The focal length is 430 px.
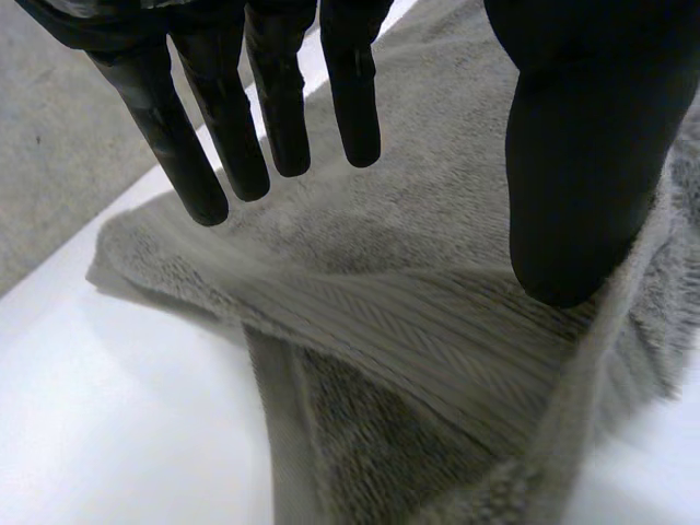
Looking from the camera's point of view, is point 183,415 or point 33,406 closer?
point 183,415

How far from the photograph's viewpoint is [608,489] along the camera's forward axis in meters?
0.115

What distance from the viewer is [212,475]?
171 millimetres

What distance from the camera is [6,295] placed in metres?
0.488

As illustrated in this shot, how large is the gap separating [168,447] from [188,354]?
0.053 metres

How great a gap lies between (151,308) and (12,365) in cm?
17.1

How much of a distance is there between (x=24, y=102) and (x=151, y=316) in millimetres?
363

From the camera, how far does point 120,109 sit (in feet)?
1.701

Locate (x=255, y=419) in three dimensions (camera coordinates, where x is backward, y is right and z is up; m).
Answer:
(-0.176, -0.039, -0.063)

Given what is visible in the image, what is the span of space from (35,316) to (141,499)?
295 mm

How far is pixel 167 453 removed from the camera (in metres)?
0.190

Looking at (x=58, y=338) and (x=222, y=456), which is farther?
(x=58, y=338)

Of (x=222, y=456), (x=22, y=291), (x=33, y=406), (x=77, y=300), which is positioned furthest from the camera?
(x=22, y=291)

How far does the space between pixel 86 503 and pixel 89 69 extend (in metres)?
0.481

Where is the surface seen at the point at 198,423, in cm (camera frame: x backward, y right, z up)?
(-19.3, -6.9, -7.1)

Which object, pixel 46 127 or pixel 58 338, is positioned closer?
pixel 58 338

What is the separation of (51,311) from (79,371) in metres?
0.136

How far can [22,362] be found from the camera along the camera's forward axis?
336mm

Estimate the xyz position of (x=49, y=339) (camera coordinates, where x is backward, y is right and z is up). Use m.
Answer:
(-0.340, -0.241, -0.059)

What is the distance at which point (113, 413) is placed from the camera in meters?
0.231

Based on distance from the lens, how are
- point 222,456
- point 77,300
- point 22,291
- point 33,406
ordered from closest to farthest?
1. point 222,456
2. point 33,406
3. point 77,300
4. point 22,291

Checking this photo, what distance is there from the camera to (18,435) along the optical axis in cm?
26.5

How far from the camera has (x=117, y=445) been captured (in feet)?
0.695
